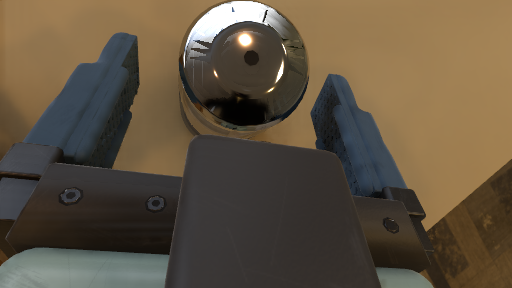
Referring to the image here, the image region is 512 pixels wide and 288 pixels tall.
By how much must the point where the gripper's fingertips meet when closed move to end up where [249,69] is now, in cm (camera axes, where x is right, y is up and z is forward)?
(0.9, -0.6, -4.4)

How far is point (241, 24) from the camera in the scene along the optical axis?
0.364 ft

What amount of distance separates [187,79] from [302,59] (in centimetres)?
4.7

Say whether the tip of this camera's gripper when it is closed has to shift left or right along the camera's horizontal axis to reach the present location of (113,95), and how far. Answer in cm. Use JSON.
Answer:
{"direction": "left", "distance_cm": 4.0}

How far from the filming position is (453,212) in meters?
1.435

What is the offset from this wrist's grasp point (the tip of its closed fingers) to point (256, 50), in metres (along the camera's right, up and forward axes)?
(0.012, 0.001, -0.043)

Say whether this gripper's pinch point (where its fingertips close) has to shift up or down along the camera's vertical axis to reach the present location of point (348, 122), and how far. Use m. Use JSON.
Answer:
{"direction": "down", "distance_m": 0.025}

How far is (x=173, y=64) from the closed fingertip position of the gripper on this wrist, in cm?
10.2

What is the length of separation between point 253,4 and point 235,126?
0.161 feet

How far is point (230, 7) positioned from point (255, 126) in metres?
0.047

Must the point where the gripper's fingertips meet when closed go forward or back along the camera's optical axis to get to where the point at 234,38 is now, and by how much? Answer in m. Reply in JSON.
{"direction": "back", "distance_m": 0.044}

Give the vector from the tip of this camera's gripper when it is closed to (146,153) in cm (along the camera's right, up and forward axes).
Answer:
(-7.5, -4.2, 7.7)

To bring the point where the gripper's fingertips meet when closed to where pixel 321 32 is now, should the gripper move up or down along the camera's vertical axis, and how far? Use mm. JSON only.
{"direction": "up", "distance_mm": 65}

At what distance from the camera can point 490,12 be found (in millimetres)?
296

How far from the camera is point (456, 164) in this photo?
0.287 metres

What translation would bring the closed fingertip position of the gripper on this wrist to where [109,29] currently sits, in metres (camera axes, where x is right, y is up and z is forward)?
(-0.102, 0.054, 0.072)

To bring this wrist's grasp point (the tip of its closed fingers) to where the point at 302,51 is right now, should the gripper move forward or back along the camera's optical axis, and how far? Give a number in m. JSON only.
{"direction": "back", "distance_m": 0.034}

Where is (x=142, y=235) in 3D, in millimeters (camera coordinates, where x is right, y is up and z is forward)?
(-24, -19, 62)

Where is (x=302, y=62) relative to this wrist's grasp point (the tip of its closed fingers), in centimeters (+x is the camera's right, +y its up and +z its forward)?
(3.0, -0.1, -3.4)

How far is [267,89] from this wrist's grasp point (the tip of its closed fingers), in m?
0.046
